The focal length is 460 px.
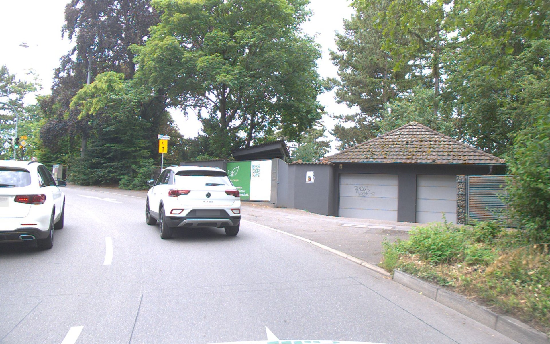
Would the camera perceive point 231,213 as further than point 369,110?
No

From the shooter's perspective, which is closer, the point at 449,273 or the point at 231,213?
the point at 449,273

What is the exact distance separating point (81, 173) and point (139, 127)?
5.30 meters

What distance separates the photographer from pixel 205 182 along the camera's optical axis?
9568 mm

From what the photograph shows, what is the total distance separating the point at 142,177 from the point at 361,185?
621 inches

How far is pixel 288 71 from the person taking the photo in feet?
82.5

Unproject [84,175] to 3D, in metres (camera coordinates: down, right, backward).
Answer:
(0.38, -13.61, -32.23)

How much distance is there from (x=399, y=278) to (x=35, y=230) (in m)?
5.89

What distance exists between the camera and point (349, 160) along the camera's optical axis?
19757 millimetres

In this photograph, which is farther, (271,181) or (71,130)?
(71,130)

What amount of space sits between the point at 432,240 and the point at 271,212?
11.1 meters

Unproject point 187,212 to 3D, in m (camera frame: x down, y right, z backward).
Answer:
(0.82, -1.82, -9.14)

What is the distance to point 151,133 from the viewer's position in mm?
36940

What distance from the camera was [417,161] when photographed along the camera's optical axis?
61.5ft

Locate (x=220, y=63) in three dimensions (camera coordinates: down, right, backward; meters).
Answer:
(-4.61, -2.72, -21.27)

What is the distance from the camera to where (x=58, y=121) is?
3699 cm

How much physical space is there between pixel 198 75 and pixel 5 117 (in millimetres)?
51958

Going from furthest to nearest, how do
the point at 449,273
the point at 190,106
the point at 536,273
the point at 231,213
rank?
the point at 190,106, the point at 231,213, the point at 449,273, the point at 536,273

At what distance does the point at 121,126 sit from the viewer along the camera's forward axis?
30674 millimetres

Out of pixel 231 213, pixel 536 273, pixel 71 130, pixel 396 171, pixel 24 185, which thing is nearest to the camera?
pixel 536 273

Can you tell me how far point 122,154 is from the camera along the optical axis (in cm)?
3118

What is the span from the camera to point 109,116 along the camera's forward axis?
31.5 m

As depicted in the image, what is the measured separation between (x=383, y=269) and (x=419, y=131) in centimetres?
1533
